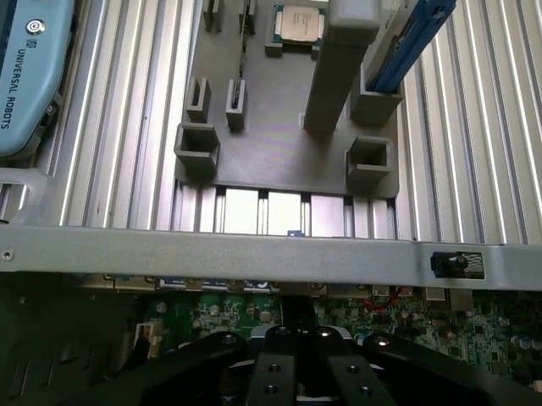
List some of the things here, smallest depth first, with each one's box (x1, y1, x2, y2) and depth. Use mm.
gray rectangular post: [304, 0, 380, 134]; 185 mm
blue plastic part: [368, 0, 456, 94]; 212 mm
green circuit board: [145, 292, 542, 385]; 259 mm
gray rectangular post: [346, 136, 394, 195]; 296 mm
gray rectangular post: [174, 123, 220, 183]; 300 mm
gray rectangular post: [225, 80, 248, 133]; 302 mm
gray rectangular post: [349, 66, 403, 128]; 306 mm
gray rectangular post: [186, 78, 212, 123]; 307 mm
blue plastic part: [0, 0, 75, 157]; 308 mm
cpu processor chip: [275, 6, 324, 43]; 333 mm

